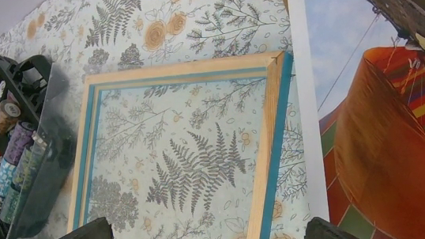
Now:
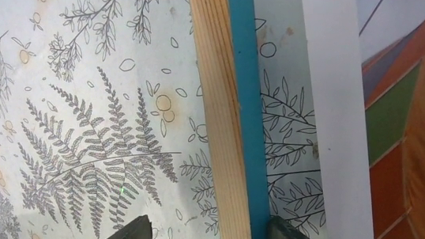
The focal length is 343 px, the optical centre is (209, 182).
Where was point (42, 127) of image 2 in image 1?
[175, 153]
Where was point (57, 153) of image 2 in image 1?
[180, 165]
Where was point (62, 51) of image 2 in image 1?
[198, 115]
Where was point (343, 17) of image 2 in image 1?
[318, 101]
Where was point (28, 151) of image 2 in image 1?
[162, 166]
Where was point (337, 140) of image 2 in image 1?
[317, 145]
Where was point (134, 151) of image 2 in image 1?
[226, 160]
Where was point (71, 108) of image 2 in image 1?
[196, 141]
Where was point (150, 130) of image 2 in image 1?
[236, 149]
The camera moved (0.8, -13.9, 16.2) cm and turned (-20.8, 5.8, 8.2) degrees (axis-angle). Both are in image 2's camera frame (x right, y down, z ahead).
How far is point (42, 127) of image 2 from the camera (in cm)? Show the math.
Match in image 1: (175, 153)
Lens distortion: small
Corrected for the turn = (175, 153) rotated by (20.8, -5.8, -8.2) degrees = (120, 25)
Shift in y = 25 − 127 = -102 px
Pixels from centre = 25 − 182 = -157 px
Depth = (focal length × move down − pixels from centre × move ahead) / shift = (343 × (-13.9) − (-157) × 16.2) / (-102) = (-4767.7 − (-2543.4)) / (-102) = -2224.3 / (-102) = 21.8 cm
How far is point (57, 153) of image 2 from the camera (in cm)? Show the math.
Match in image 1: (180, 165)
Lens distortion: small
Corrected for the turn = (180, 165) rotated by (20.8, -5.8, -8.2) degrees = (128, 39)
Shift in y = 39 − 153 = -114 px
Pixels from centre = 39 − 182 = -143 px
Depth = (focal length × move down − pixels from centre × move ahead) / shift = (343 × (-13.9) − (-143) × 16.2) / (-114) = (-4767.7 − (-2316.6)) / (-114) = -2451.1 / (-114) = 21.5 cm
